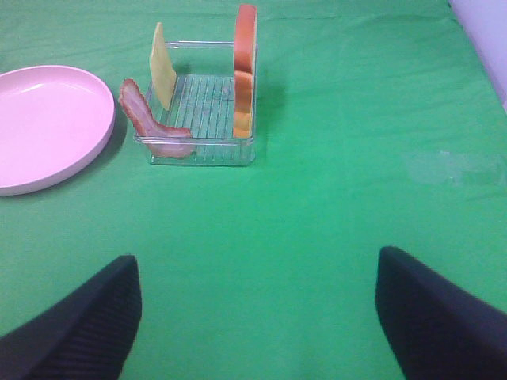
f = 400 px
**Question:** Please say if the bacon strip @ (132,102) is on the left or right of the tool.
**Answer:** Going by the photo, left.

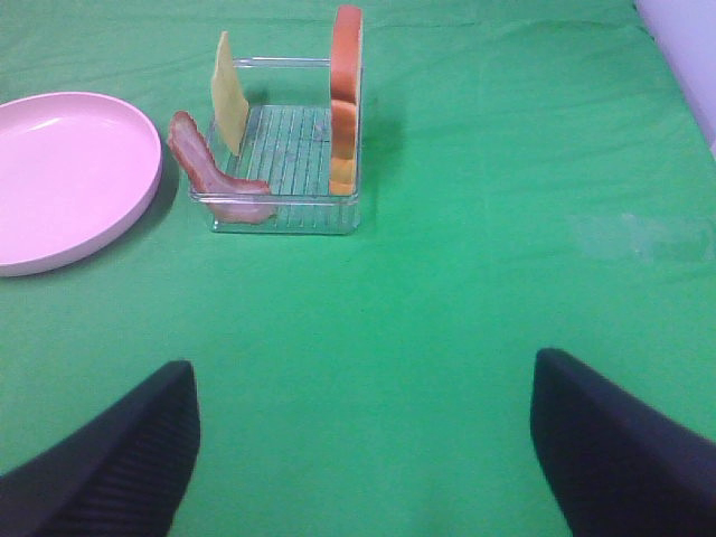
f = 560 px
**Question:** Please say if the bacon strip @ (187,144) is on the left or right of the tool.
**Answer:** Going by the photo, left.

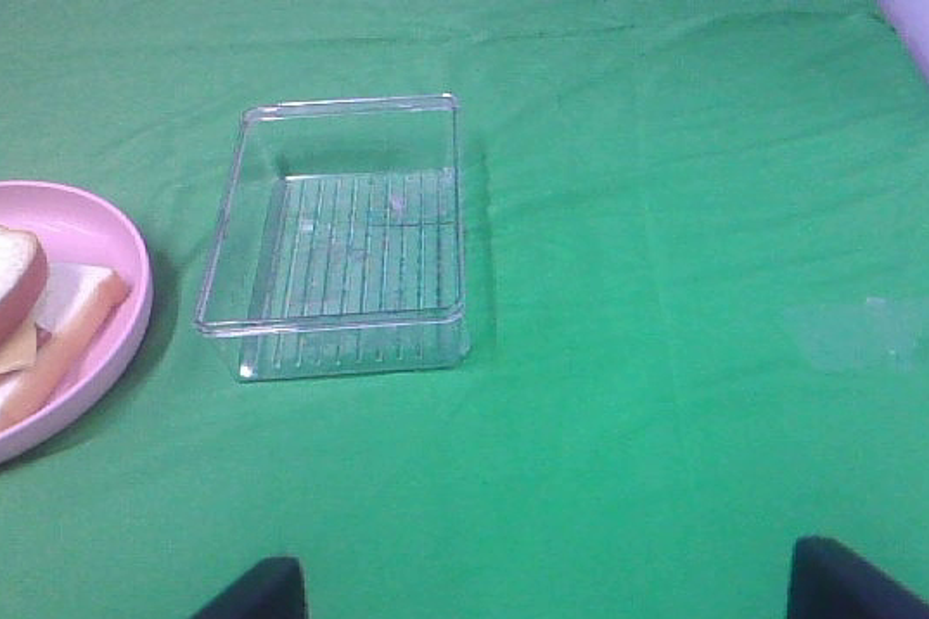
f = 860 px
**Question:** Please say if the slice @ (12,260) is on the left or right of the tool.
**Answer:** Going by the photo, left.

